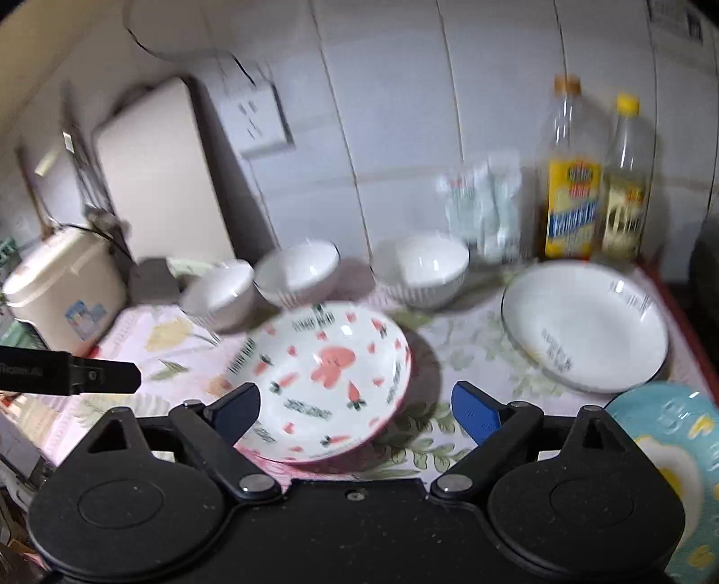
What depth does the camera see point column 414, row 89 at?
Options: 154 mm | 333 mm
333 mm
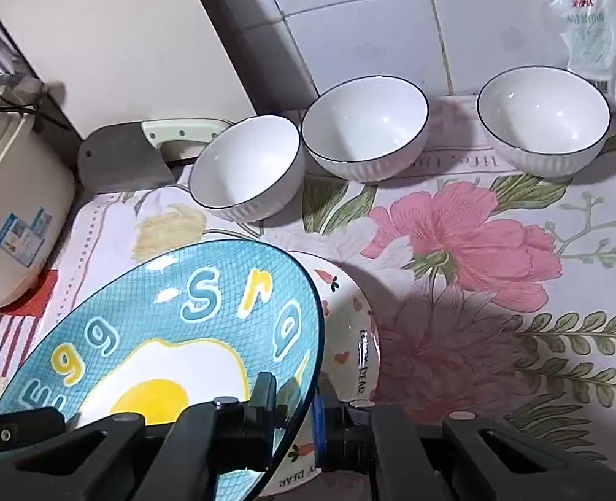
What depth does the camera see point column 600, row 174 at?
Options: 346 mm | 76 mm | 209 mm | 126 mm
346 mm
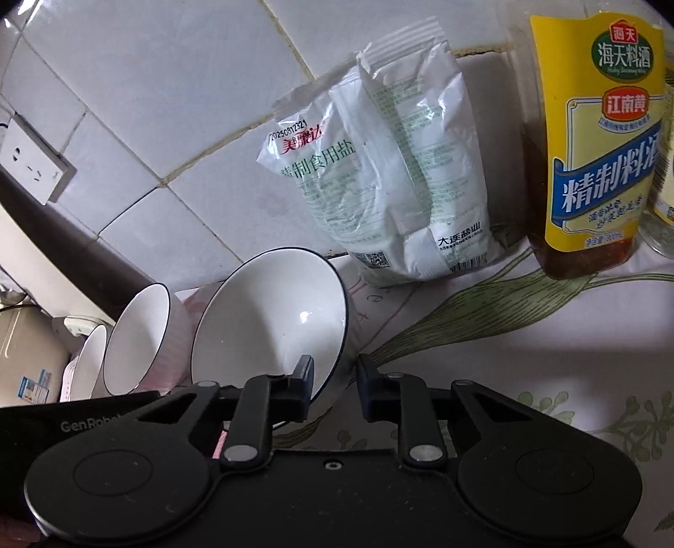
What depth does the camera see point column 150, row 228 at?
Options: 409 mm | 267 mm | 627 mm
267 mm
